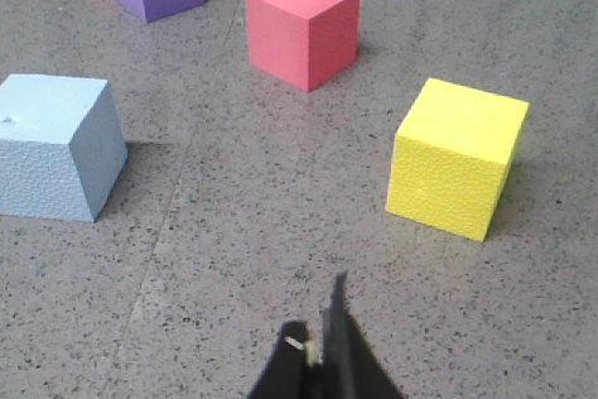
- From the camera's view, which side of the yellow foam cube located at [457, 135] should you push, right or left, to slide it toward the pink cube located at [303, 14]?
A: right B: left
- A
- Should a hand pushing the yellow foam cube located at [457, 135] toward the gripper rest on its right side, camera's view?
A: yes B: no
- A
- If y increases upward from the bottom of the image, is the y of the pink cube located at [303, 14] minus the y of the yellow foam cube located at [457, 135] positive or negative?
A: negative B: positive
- B
